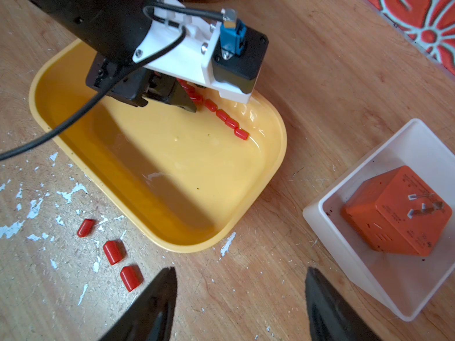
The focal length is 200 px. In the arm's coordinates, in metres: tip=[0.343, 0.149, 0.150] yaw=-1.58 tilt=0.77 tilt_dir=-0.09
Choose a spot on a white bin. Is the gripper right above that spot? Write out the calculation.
White bin: at (312, 211)
Spot straight below the gripper: (236, 254)
Gap right in the image: about 0.073 m
Gap up in the image: about 0.043 m
Image right, in the arm's axes = (cos(yaw), sin(yaw)) = (cos(-1.58), sin(-1.58)) = (-0.009, -1.000)
Image up, in the arm's axes = (-sin(yaw), cos(yaw)) = (1.000, -0.009)
Move = gap right * image right + gap up * image up = 0.073 * (-0.009, -1.000) + 0.043 * (1.000, -0.009) = (0.042, -0.073) m
New position = tip + move = (0.343, 0.149) + (0.042, -0.073) = (0.385, 0.076) m
Length of the move = sqrt(0.042^2 + (-0.073)^2) = 0.084 m
Lined up (within 0.02 m)? 0.084 >= 0.02, so no
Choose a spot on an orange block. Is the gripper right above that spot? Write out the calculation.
Orange block: at (397, 211)
Spot straight below the gripper: (236, 254)
Gap right in the image: about 0.147 m
Gap up in the image: about 0.041 m
Image right, in the arm's axes = (cos(yaw), sin(yaw)) = (cos(-1.58), sin(-1.58)) = (-0.009, -1.000)
Image up, in the arm's axes = (-sin(yaw), cos(yaw)) = (1.000, -0.009)
Move = gap right * image right + gap up * image up = 0.147 * (-0.009, -1.000) + 0.041 * (1.000, -0.009) = (0.040, -0.147) m
New position = tip + move = (0.343, 0.149) + (0.040, -0.147) = (0.383, 0.002) m
Length of the move = sqrt(0.040^2 + (-0.147)^2) = 0.152 m
Lined up (within 0.02 m)? 0.152 >= 0.02, so no
